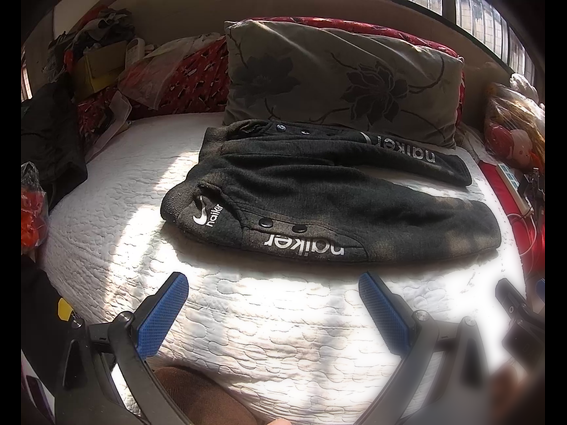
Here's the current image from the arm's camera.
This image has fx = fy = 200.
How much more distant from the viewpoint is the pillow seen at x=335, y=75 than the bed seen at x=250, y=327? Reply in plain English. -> Roughly 0.179 m.
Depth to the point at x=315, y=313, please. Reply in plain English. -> 0.180 m, roughly.
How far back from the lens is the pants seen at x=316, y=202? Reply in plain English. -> Around 0.235 m.
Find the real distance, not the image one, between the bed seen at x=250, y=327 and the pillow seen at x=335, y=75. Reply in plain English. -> They're about 0.482 m apart.
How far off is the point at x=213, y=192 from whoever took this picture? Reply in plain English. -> 0.231 m or so.
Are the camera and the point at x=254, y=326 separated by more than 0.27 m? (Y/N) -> N
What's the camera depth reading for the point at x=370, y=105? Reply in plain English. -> It's roughly 0.380 m from the lens.
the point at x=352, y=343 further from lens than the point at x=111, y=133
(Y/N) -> N
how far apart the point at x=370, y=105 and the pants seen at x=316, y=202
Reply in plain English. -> About 0.332 m.
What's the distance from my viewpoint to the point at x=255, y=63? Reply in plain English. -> Roughly 0.365 m from the viewpoint.
